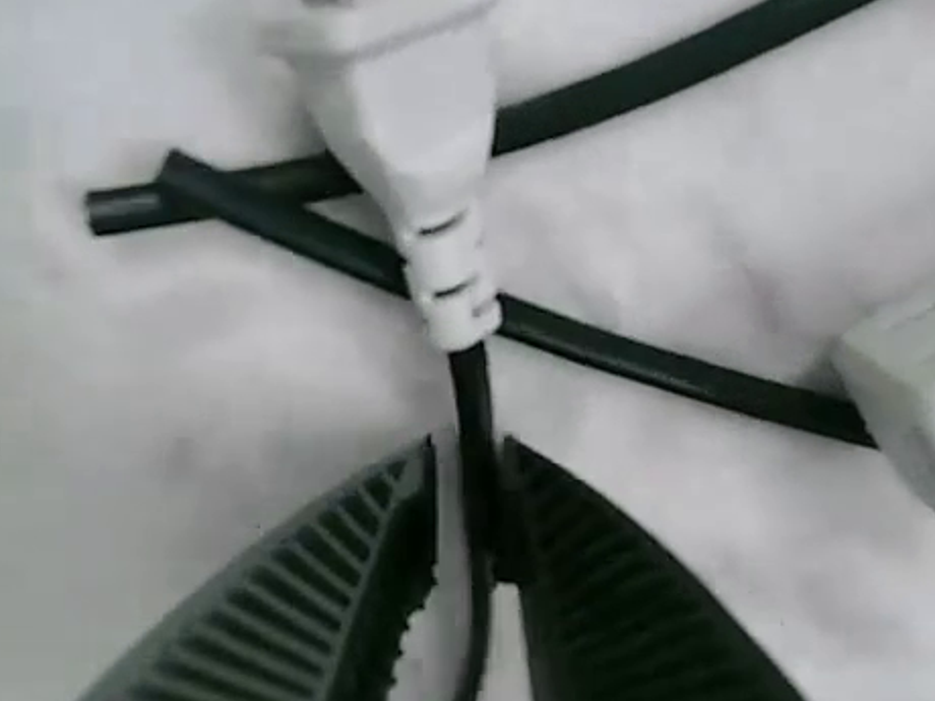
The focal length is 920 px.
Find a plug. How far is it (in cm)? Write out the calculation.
Location: (387, 55)
Edge pixels: (301, 85), (492, 79)
Span in pixels = √((492 - 301)² + (85 - 79)²) = 191 px
True span ≈ 1.9 cm
Depth = focal length · true span / span in pixels = 920 · 1.9 / 191 = 9.2 cm
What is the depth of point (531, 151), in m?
0.11
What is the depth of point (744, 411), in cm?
11.6
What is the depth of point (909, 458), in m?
0.10
